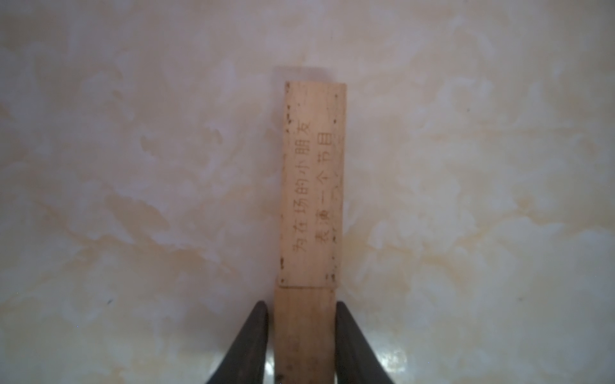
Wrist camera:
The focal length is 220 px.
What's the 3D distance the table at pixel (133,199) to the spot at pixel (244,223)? 4.9 cm
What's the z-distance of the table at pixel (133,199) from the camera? 9.5 cm
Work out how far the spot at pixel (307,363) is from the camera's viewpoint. 8.0 cm
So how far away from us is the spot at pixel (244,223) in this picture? 9.5 cm
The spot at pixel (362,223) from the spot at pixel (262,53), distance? 8.3 cm
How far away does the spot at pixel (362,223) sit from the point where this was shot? 9.6 cm
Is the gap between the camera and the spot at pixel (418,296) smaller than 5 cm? Nope
